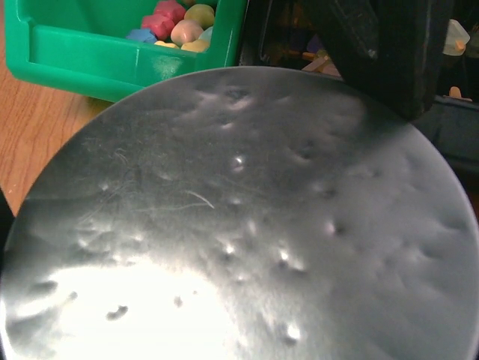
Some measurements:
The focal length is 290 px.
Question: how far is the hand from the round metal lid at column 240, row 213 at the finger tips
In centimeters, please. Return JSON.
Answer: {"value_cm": 5.2}

